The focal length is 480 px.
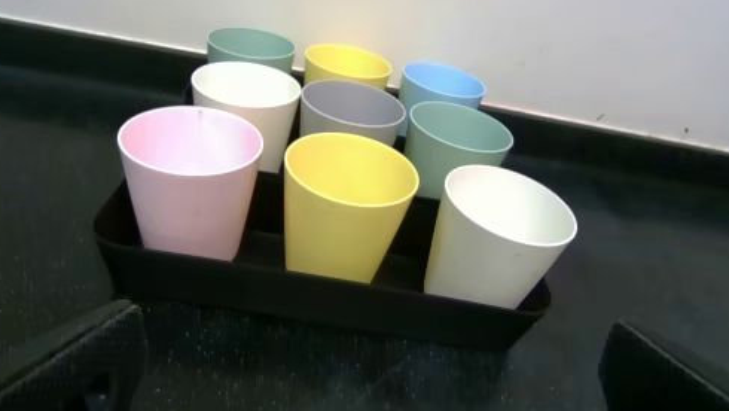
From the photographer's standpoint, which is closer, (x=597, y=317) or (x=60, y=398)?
(x=60, y=398)

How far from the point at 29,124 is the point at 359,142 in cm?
29.2

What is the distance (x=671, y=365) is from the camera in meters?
0.082

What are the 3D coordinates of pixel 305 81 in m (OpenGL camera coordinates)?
(-0.051, 0.109, -0.417)

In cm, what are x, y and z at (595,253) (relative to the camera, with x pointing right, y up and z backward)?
(19.9, -4.1, -42.0)

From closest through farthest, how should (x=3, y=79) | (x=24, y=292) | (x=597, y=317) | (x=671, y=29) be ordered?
(x=24, y=292) < (x=597, y=317) < (x=3, y=79) < (x=671, y=29)

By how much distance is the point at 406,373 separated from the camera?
27.5cm

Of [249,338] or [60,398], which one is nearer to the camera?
[60,398]

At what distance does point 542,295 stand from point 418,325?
3.00 inches

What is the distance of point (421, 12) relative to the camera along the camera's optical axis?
1.529 feet

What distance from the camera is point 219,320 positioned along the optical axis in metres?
0.275

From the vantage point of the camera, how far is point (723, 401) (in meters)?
0.071

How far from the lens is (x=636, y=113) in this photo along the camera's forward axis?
0.546 m

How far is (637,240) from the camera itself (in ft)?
1.488

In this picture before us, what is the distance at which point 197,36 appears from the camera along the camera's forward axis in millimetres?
465

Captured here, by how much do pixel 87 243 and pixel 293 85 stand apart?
0.176 meters

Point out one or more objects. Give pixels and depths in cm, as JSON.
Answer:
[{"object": "black tray", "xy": [328, 306], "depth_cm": 27.9}]
